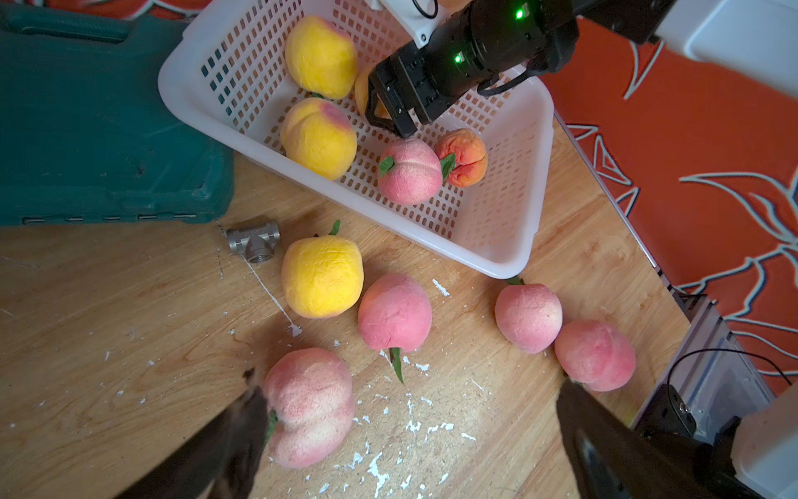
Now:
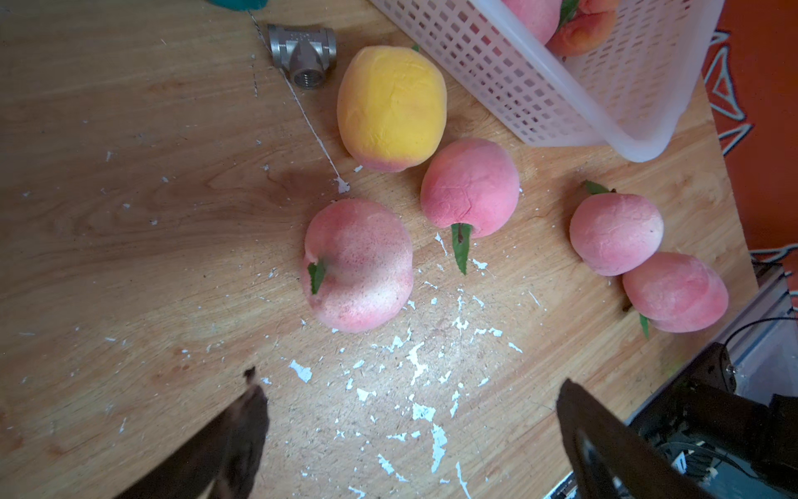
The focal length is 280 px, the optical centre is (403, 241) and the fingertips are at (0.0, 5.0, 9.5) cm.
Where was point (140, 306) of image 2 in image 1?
[129, 478]
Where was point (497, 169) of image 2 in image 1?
[405, 305]
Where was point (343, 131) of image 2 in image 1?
[286, 298]
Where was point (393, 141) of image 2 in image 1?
[321, 305]
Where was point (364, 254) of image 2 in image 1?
[303, 404]
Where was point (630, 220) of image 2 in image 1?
[530, 309]
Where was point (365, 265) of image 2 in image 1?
[305, 412]
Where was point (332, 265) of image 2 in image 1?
[280, 416]
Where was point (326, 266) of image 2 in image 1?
[277, 416]
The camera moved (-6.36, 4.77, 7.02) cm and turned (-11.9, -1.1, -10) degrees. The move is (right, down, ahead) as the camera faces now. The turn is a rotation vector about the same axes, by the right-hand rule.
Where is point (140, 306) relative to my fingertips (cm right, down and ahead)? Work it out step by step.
Same point in image 1: (129, 478)
Lens distortion: small, but non-square pixels can throw off triangulation
Depth by eye ≈ 18.4 cm
Right of the camera ≈ -17.3 cm
Down from the camera ≈ 4.0 cm
From the fingertips = (right, down, depth) − fingertips = (-17.3, 4.0, 18.4) − (0.0, 5.0, 9.5) = (-17.3, -1.0, 8.9) cm
Between the fingers? no
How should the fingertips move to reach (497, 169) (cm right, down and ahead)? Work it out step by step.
Same point in image 1: (405, 305)
Lens distortion: small
With the camera's turn undone = (405, 305) rotated by (11.9, 1.1, 10) degrees = (404, 246)
Disparity in x = 404 − 497 = -93 px
Pixels from centre = 404 − 403 = 1 px
Depth = (focal length × move right − pixels from centre × move ahead) ÷ disparity = (280 × (-6.36) − 1 × 7.02) ÷ (-93) = (-1780.8 − 7.02) ÷ (-93) = -1787.82 ÷ (-93) = 19.2 cm
Right of the camera ≈ 6.5 cm
Down from the camera ≈ -4.6 cm
From the fingertips = (right, down, depth) − fingertips = (6.5, -4.6, 19.2) − (0.0, 5.0, 9.5) = (6.5, -9.6, 9.7) cm
Between the fingers? no
